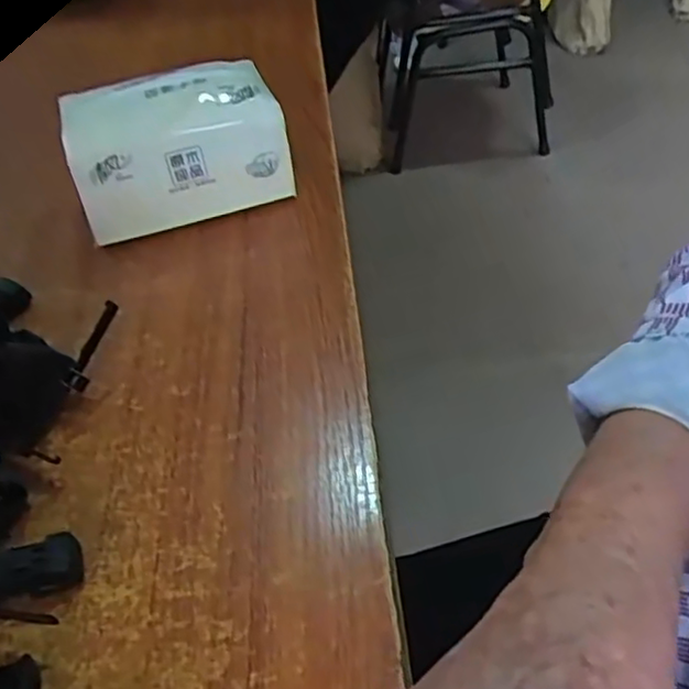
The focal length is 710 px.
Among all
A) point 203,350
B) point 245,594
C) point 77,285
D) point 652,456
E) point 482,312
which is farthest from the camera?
point 482,312

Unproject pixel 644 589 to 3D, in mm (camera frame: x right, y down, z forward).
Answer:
(80, 65, 187)

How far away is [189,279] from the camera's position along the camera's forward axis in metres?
0.434

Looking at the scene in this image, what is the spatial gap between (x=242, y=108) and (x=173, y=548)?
270 mm

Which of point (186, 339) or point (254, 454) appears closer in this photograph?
point (254, 454)

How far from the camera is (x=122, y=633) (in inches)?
10.72

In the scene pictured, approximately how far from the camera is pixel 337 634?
0.265 metres

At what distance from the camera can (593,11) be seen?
1.711m

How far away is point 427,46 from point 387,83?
482 mm

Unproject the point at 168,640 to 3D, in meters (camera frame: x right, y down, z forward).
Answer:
(-0.067, 0.113, 0.269)

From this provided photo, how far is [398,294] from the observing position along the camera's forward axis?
187.6cm

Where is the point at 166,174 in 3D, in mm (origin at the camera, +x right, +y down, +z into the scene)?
(-110, -105, 436)

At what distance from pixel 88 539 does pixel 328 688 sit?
122 mm

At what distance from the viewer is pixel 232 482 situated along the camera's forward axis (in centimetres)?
31.7

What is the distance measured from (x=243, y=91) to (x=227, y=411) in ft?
0.688

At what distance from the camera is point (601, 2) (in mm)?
1702

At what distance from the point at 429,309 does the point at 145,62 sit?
1.229 metres

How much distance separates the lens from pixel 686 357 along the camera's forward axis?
0.259 m

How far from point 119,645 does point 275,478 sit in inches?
3.61

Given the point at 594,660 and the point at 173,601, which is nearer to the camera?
the point at 594,660

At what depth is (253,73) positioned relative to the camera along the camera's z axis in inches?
17.82

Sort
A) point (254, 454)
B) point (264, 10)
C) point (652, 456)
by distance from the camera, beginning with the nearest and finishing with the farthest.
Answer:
point (652, 456)
point (254, 454)
point (264, 10)

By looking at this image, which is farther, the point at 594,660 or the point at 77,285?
the point at 77,285
